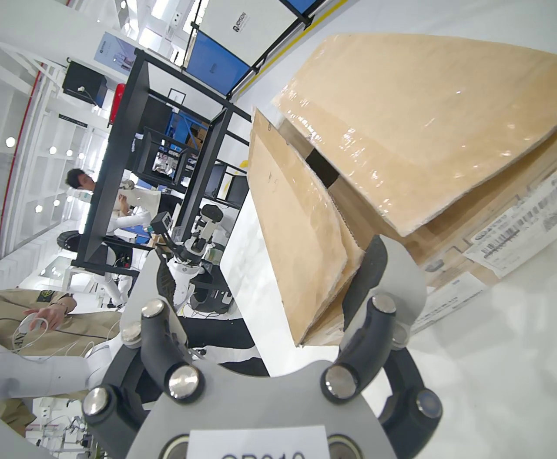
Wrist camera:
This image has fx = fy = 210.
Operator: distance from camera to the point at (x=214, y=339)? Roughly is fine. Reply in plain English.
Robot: In this image, the depth of the point at (x=214, y=339) is roughly 985 millimeters.
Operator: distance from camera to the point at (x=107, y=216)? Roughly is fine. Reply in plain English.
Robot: In this image, the depth of the point at (x=107, y=216) is roughly 931 millimeters.
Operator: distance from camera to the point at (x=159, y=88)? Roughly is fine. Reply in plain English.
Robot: In this image, the depth of the point at (x=159, y=88) is roughly 3164 millimeters.
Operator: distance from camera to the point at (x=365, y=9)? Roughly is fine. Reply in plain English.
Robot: In this image, the depth of the point at (x=365, y=9) is roughly 1474 millimeters.
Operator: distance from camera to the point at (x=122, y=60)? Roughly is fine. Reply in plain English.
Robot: In this image, the depth of the point at (x=122, y=60) is roughly 2971 millimeters.
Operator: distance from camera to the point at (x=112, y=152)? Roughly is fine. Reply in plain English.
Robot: In this image, the depth of the point at (x=112, y=152) is roughly 719 millimeters.
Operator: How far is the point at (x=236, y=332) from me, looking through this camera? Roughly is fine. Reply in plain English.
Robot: Along the camera's viewing axis, the point at (x=236, y=332) is 1068 millimeters out.
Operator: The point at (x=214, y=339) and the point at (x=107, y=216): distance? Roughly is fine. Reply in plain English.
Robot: The 3D distance between the point at (x=214, y=339) and the point at (x=107, y=216) comes to 740 millimeters.
